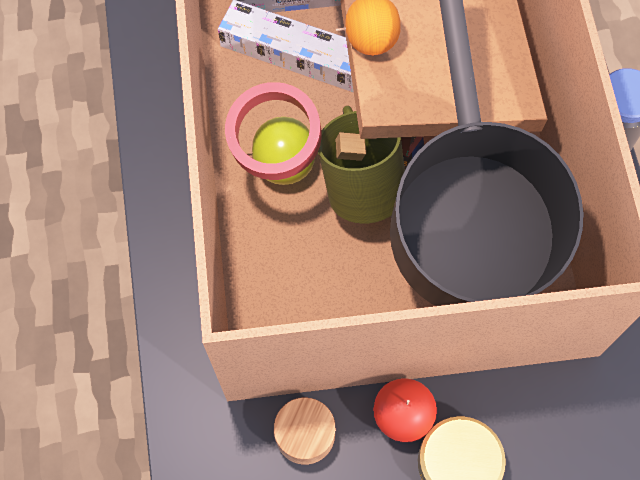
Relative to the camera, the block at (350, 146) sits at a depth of 1007 millimeters.
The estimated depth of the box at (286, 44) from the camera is 1128 millimeters.
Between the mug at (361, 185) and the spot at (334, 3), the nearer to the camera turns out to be the mug at (361, 185).
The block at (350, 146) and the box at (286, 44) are 193 millimeters apart.
